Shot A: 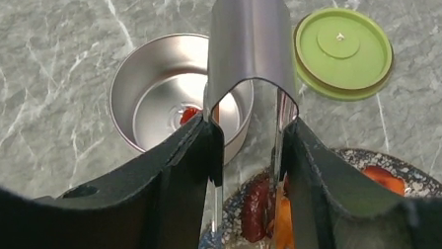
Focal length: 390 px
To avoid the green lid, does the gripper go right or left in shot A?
left

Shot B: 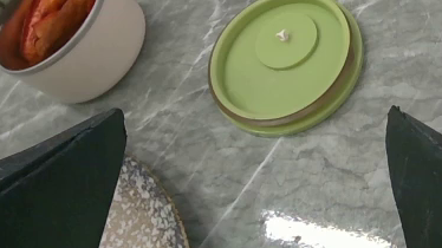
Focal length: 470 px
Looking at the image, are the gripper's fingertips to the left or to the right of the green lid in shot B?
left

